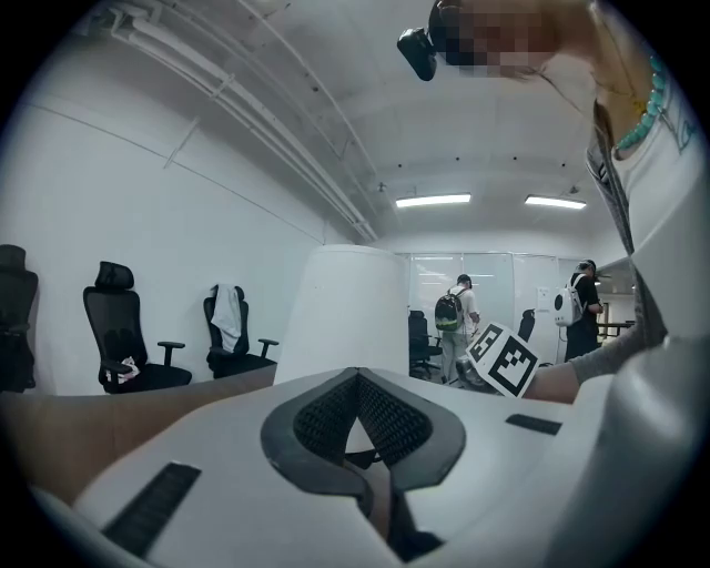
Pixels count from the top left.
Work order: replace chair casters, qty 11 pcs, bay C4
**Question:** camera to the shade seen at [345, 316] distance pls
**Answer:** 0.13 m.

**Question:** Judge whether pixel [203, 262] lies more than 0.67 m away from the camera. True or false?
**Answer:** True.

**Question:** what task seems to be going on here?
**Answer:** A gripper seems to be lined up to grab or place a white tapered object on the table.

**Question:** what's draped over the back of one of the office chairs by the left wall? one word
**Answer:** Cloth

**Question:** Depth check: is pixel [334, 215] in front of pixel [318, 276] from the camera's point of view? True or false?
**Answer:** False.

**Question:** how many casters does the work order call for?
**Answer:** 11 pcs

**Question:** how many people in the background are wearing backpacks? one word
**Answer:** Two

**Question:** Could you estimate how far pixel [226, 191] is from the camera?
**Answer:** 1.38 m.

